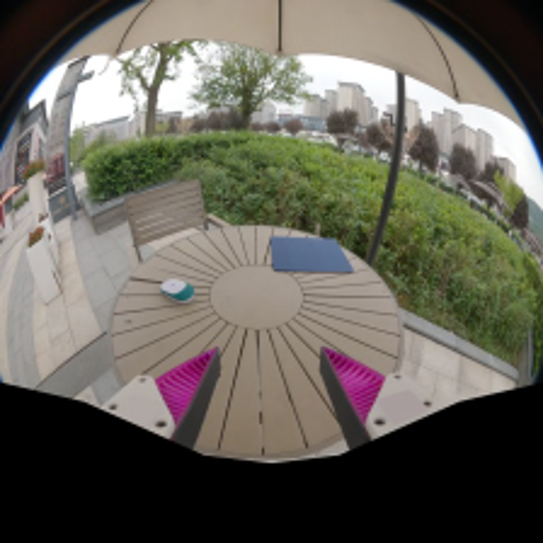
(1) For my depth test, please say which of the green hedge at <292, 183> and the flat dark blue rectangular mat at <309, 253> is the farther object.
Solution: green hedge
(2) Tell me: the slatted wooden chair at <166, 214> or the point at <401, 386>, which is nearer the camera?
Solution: point at <401, 386>
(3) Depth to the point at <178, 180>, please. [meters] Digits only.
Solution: 2.710
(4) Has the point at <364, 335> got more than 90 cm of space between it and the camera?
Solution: Nope
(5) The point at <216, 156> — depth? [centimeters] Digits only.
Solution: 275.6
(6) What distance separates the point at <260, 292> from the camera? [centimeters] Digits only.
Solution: 53.2
